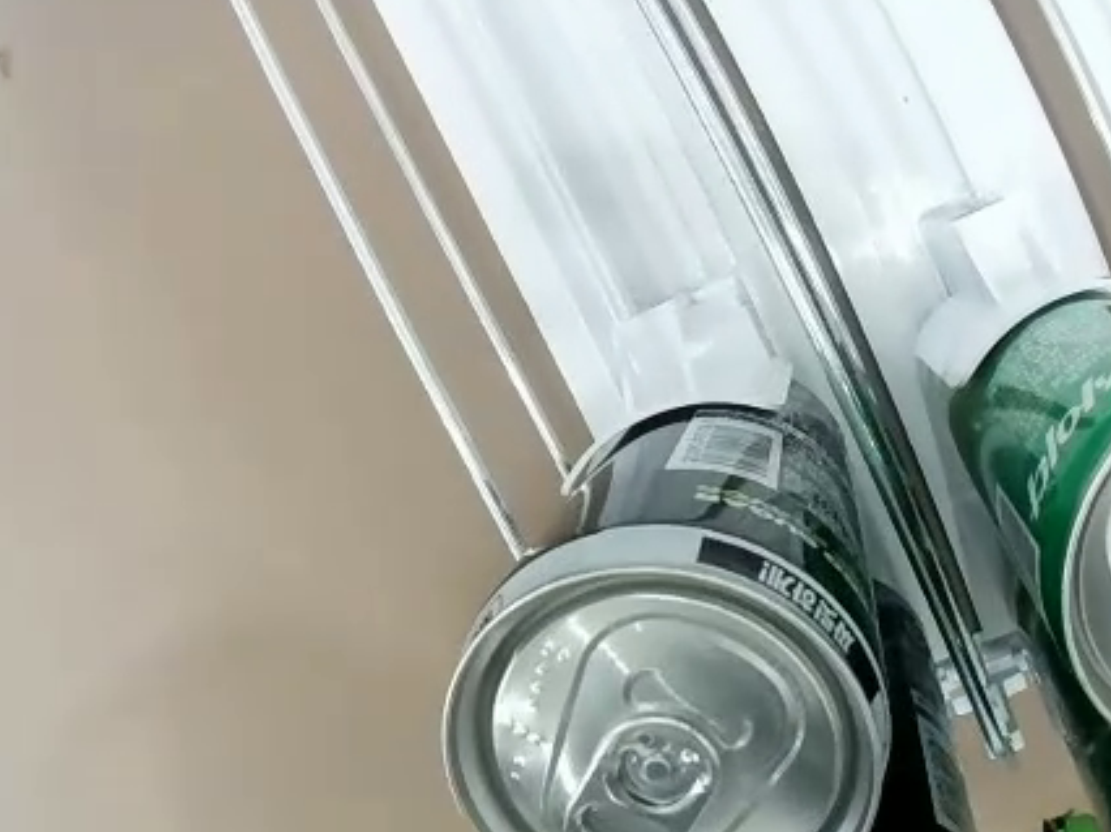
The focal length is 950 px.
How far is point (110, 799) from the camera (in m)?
0.338
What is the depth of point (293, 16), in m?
0.221
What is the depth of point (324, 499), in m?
0.271
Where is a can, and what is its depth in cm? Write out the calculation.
Location: (666, 728)
Opposite edges: (447, 712), (871, 639)
Apparent size = √((871 - 447)² + (712 - 639)²) = 430 px
Real size ≈ 5.2 cm
Distance = focal length · real size / apparent size = 950 · 5.2 / 430 = 11.5 cm
